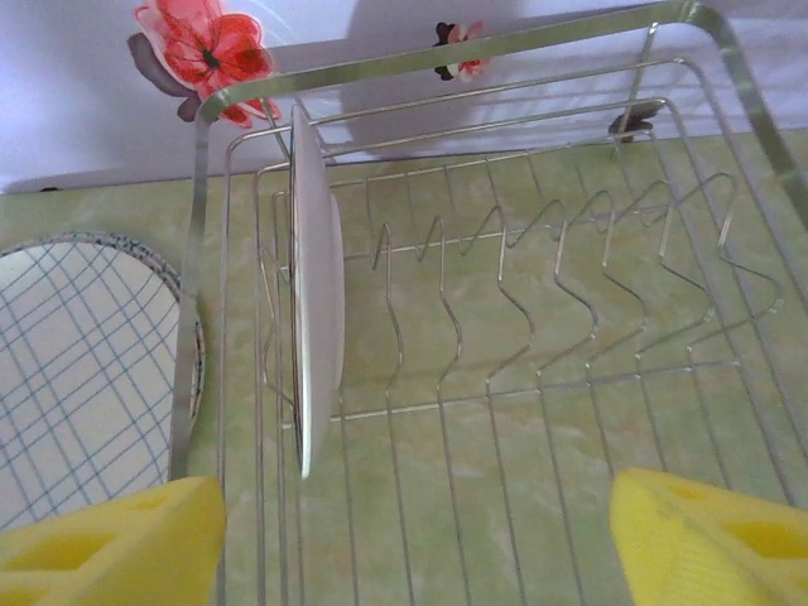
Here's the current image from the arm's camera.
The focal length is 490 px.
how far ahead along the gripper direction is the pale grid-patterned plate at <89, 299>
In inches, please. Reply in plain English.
Along the gripper's pointing direction, the pale grid-patterned plate at <89, 299> lies ahead of the fingertips by 10.2 inches.

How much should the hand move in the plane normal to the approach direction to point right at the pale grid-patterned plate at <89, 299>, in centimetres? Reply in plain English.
The alignment correction needed for the pale grid-patterned plate at <89, 299> in gripper coordinates is 23.8 centimetres left and 7.7 centimetres down.

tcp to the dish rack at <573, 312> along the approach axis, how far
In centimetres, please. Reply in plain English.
Moving straight along its axis, the tool tip reaches the level of the dish rack at <573, 312> after 23.2 centimetres.

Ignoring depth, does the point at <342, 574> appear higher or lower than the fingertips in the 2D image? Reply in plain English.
In the 2D image, the point at <342, 574> appears lower than the fingertips.

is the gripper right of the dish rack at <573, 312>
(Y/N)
N.

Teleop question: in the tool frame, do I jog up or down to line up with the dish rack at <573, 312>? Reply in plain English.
For pointing at the dish rack at <573, 312>, the required vertical shift in the end effector's frame is down.

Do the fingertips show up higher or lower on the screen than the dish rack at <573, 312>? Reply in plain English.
The fingertips are lower in the frame.

